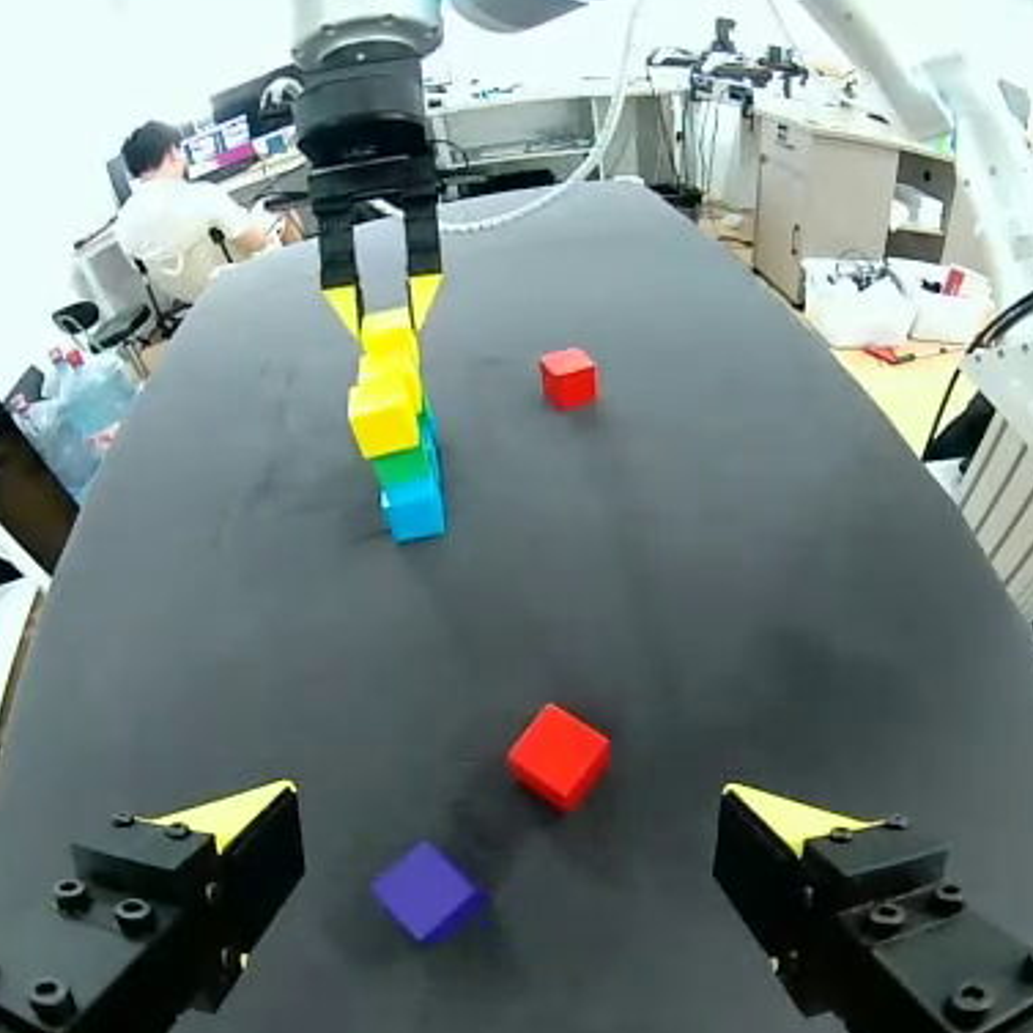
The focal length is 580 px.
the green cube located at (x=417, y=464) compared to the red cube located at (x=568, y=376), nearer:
The green cube
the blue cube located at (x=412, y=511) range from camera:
0.32 meters
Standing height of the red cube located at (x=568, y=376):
0.03 meters
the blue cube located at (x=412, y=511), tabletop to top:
0.03 meters
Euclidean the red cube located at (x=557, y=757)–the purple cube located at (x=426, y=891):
0.08 meters
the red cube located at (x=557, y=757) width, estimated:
0.04 meters
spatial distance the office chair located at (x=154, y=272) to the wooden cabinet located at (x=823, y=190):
2.40 meters
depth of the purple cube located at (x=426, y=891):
0.20 meters
